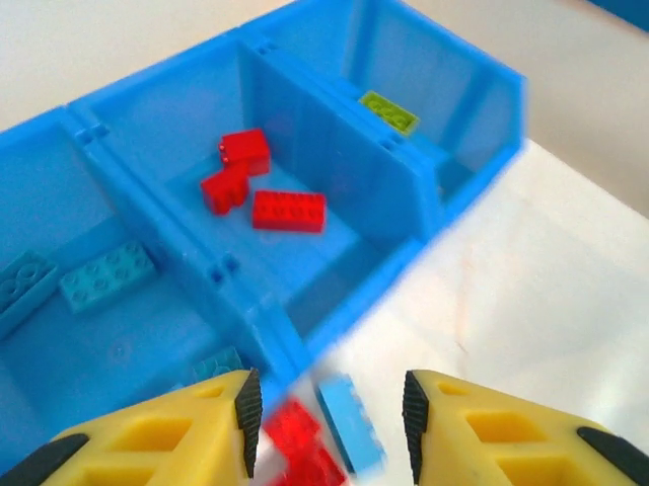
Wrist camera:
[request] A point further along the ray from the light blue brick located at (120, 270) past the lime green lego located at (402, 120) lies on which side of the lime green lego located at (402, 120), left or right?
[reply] right
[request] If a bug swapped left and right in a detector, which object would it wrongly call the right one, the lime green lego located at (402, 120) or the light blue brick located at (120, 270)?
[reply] the light blue brick
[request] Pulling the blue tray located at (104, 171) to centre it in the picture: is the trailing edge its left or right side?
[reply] left
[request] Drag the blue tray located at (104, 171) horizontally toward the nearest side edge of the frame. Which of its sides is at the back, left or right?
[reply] right
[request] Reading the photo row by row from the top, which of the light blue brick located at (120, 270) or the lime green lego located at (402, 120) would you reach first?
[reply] the lime green lego
